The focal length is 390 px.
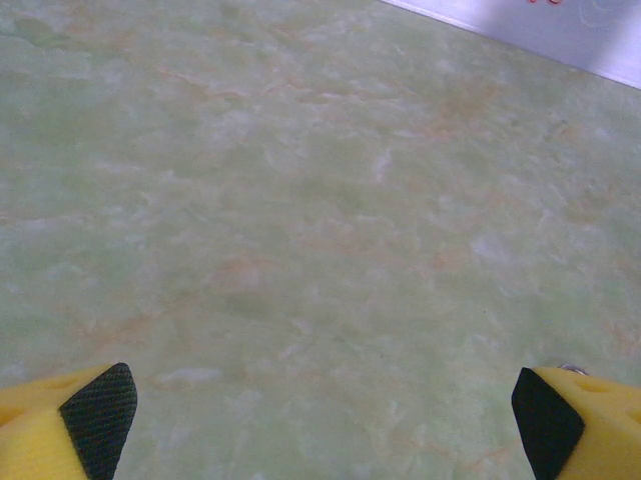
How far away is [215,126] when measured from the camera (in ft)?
0.951

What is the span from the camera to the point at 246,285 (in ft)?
0.766

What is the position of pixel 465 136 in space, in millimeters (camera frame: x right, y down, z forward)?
(131, -94, 356)

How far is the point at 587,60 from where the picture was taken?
1.560ft

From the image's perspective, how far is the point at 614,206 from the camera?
0.360 metres

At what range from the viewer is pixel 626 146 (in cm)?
41.7

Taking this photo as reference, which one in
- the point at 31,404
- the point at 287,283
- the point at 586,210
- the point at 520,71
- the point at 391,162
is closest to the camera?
the point at 31,404

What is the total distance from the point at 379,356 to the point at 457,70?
32.3 cm

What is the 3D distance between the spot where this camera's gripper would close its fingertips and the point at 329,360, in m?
0.133

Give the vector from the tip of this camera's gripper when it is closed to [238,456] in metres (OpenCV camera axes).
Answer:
(-0.040, 0.075, 0.093)

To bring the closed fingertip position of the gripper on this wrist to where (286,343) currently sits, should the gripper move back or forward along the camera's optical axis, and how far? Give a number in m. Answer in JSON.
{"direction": "forward", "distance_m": 0.127}

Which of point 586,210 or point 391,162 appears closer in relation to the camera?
point 391,162

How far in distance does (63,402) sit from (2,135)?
9.69 inches

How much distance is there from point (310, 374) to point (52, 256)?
0.156 metres

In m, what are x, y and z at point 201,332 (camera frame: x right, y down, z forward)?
(-0.064, 0.050, 0.213)

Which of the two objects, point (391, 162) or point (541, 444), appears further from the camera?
point (391, 162)

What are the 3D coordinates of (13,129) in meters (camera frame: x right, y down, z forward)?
(-0.195, -0.070, 0.247)

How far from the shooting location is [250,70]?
331 millimetres

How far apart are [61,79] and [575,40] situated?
529 millimetres

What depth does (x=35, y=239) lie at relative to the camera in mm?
216

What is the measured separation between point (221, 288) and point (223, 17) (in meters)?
0.268

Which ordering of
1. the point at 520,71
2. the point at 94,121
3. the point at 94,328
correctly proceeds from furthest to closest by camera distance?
the point at 520,71 > the point at 94,121 > the point at 94,328

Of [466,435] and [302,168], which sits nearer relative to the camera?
[466,435]

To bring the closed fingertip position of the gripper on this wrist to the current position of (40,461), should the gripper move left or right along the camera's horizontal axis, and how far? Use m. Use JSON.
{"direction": "left", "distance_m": 0.051}

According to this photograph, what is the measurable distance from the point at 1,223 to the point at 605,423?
0.899 feet

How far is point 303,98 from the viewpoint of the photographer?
0.329m

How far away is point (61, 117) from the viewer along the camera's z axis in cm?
26.1
